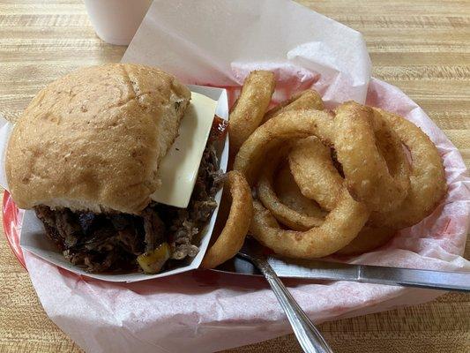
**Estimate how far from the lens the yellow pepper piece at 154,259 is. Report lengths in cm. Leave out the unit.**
38.9

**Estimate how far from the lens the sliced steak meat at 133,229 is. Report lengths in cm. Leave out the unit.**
39.6

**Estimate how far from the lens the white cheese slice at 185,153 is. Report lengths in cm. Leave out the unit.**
41.0

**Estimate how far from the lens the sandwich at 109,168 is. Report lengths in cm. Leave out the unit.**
36.9

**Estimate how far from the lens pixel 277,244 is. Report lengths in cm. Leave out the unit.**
40.3

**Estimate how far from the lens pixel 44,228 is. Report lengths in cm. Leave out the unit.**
41.2

